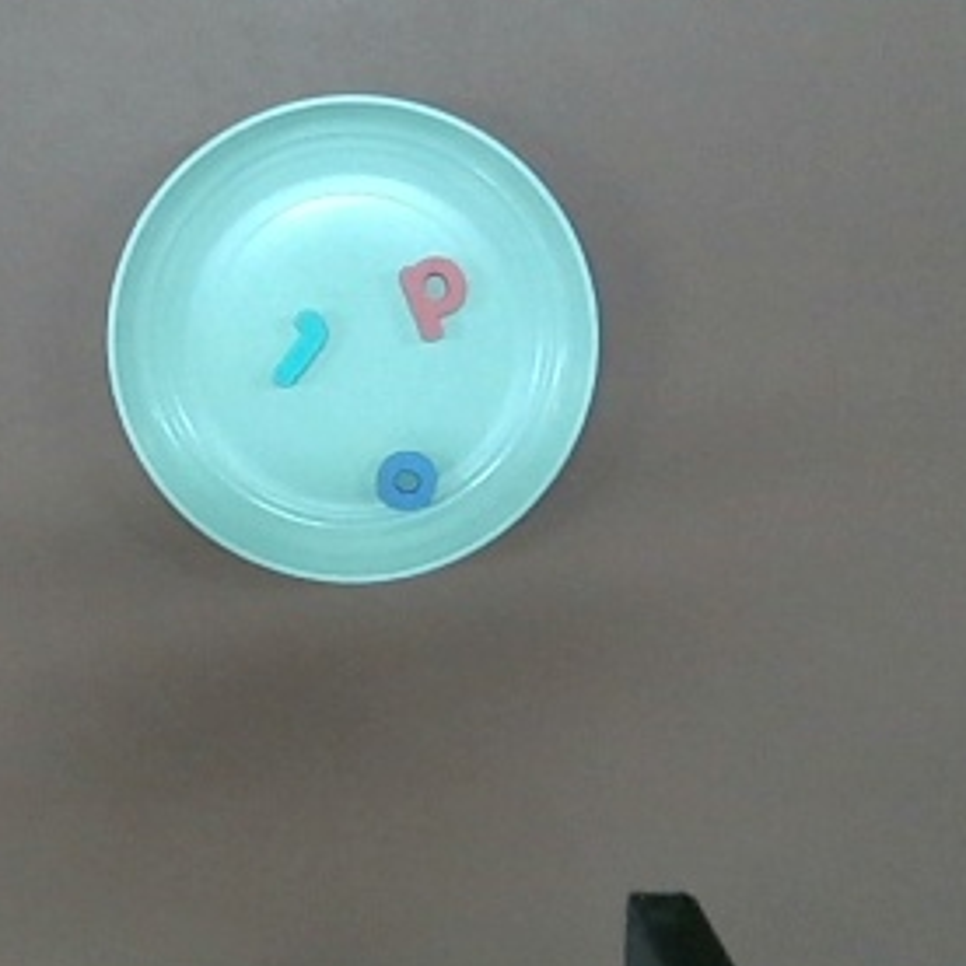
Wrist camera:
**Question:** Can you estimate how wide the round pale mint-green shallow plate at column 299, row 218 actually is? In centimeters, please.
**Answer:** Roughly 19.6 cm.

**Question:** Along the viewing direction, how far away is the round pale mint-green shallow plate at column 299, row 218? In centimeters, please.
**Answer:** 55.9 cm from the camera.

